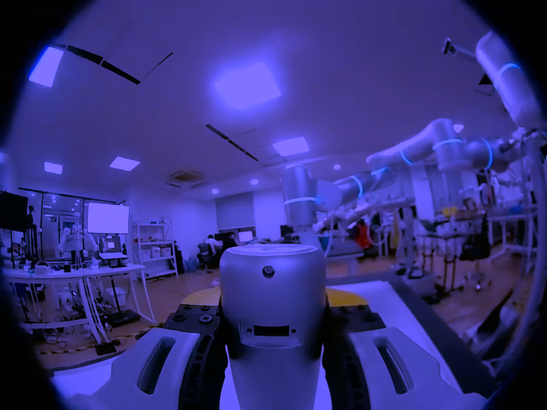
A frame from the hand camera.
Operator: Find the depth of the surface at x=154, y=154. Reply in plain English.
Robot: The surface at x=154, y=154 has a depth from the camera of 8.8 feet.
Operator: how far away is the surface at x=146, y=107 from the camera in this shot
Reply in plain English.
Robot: From the lens, the surface at x=146, y=107 is about 5.1 feet away.
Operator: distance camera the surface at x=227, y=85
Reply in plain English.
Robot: The estimated depth of the surface at x=227, y=85 from the camera is 5.1 feet.
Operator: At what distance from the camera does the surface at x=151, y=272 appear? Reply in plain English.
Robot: The surface at x=151, y=272 appears at a camera distance of 12.0 feet.
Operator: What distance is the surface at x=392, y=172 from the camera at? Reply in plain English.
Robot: The estimated depth of the surface at x=392, y=172 from the camera is 2.3 feet.
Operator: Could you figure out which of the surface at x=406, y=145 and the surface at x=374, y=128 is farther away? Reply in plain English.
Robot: Between the surface at x=406, y=145 and the surface at x=374, y=128, the one lying at greater depth is the surface at x=374, y=128.
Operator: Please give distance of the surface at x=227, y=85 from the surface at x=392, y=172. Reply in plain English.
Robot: The Euclidean distance from the surface at x=227, y=85 to the surface at x=392, y=172 measures 5.9 feet.
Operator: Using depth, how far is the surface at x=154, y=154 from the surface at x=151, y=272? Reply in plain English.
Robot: The straight-line distance between the surface at x=154, y=154 and the surface at x=151, y=272 is 9.8 feet.
